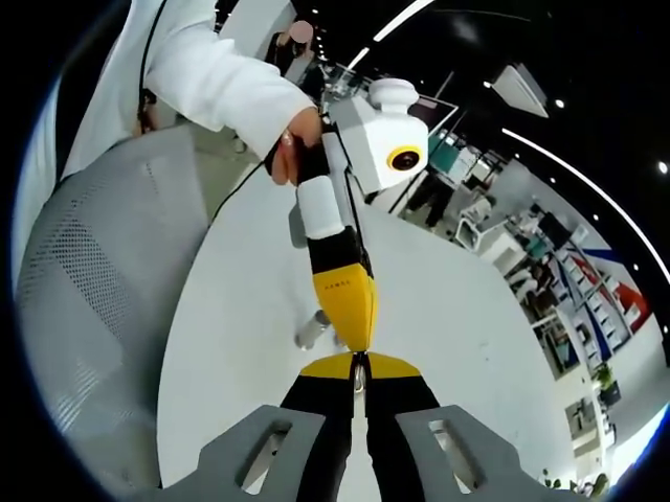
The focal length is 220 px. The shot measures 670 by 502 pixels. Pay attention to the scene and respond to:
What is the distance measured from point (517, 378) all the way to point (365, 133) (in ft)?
2.261

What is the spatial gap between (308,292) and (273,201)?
23.3cm

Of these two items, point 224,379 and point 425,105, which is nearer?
point 224,379

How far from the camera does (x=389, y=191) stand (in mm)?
2085

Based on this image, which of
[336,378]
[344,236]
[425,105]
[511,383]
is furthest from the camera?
[425,105]

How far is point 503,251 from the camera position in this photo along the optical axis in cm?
289.3

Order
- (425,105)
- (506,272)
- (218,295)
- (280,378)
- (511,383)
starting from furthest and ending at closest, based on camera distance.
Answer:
1. (506,272)
2. (425,105)
3. (511,383)
4. (218,295)
5. (280,378)

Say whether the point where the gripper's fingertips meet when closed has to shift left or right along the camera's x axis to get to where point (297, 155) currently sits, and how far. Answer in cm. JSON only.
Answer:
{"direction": "left", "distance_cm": 4.1}

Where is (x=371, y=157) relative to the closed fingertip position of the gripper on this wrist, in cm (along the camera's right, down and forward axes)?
(1.2, -13.0, 1.7)

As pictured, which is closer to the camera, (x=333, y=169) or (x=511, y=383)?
(x=333, y=169)

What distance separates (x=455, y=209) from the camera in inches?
128.98

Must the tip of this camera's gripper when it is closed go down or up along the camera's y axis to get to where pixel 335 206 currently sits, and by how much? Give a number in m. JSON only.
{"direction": "up", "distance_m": 0.088}

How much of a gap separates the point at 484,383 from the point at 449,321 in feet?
0.553

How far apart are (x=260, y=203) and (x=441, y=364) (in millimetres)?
466

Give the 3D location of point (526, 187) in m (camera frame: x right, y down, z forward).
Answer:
(4.137, -1.602, 3.746)

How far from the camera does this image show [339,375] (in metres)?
0.085

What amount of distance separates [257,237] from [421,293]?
1.164 feet

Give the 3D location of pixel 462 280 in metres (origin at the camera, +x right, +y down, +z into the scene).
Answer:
(0.358, 0.076, 0.629)

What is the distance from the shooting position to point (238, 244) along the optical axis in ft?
1.051

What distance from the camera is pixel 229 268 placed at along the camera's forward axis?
0.928ft

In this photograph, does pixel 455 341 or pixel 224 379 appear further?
pixel 455 341

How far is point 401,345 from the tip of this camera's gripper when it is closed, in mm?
240

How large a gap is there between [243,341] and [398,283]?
0.323 metres

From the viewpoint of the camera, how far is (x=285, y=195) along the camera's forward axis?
19.11 inches

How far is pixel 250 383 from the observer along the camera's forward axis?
0.632 feet

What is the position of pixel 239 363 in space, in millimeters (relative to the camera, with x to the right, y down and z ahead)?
(-119, 117, 202)

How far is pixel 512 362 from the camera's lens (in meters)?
0.455
